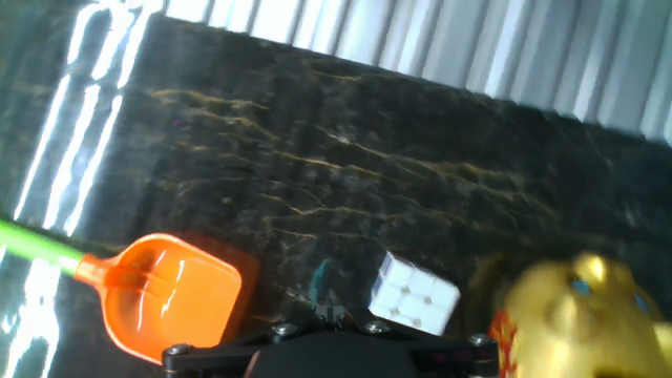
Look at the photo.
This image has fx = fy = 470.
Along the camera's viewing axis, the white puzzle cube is 363mm out.
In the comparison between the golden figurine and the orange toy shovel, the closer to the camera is the golden figurine.
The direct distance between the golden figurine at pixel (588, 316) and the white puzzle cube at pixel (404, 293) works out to 124mm.
